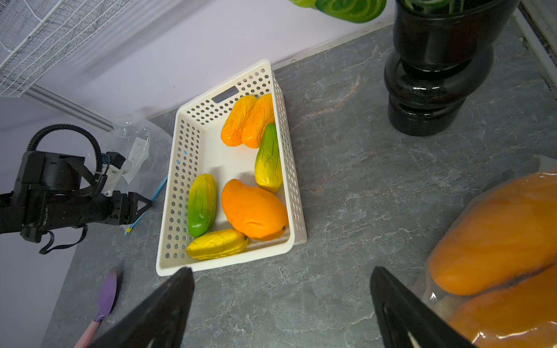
<question>closest to cam between point (361, 144) and point (266, 16)?</question>
<answer>Point (361, 144).</answer>
<question>From this vantage point, how far off is the mango at (254, 210)? A rough figure will do. Say it as you would aloud.</question>
<answer>Three hundred millimetres.</answer>
<question>How far off is point (395, 220) from whoever took this picture? A rough figure will do. Say it as you would aloud.</question>
<answer>Two hundred seventy-three millimetres.</answer>
<question>Depth-wise, which is further back, point (65, 63) or point (109, 317)?</question>
<answer>Point (65, 63).</answer>
<question>How far is point (209, 45) away from the mango at (254, 210)? A rough figure will do. Say it as you would aloud.</question>
<answer>Three hundred ninety-eight millimetres.</answer>
<question>What's the 3D distance point (444, 206) to point (65, 63)? A rough figure will do. Say it as you would aloud.</question>
<answer>Nine hundred nine millimetres.</answer>
